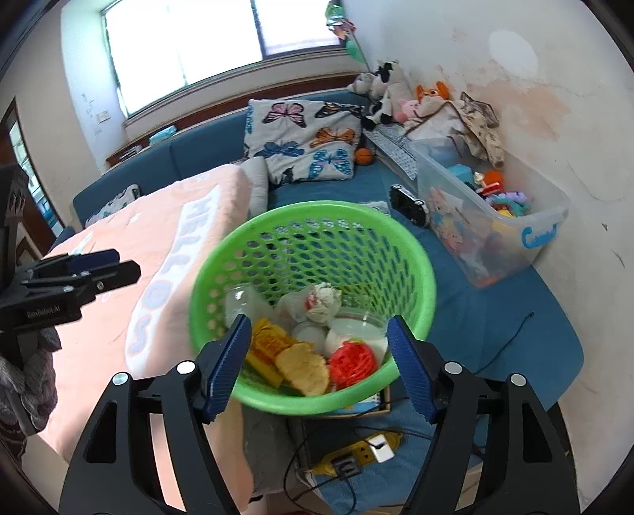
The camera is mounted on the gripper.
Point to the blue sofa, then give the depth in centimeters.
(515,329), 42.2 centimeters

